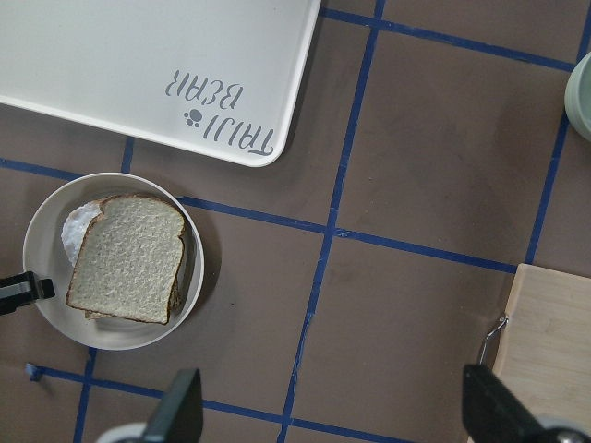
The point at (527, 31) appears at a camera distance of 478mm.
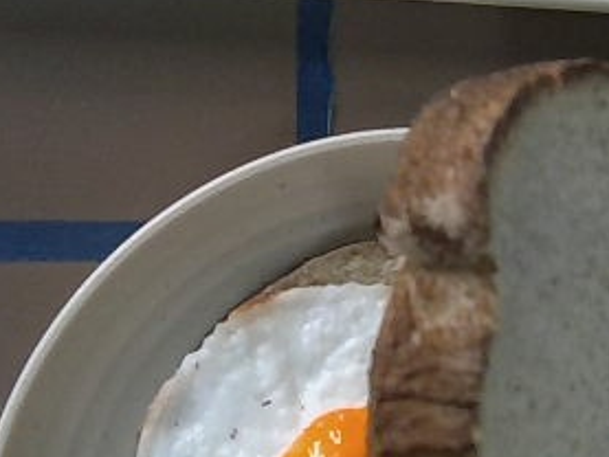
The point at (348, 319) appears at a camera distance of 230mm.
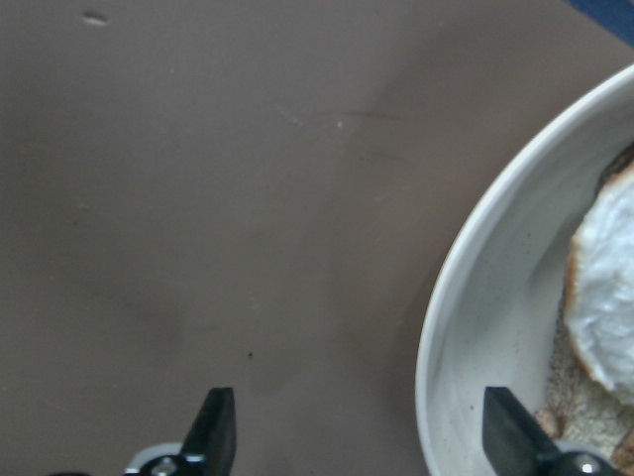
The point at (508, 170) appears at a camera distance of 118mm.
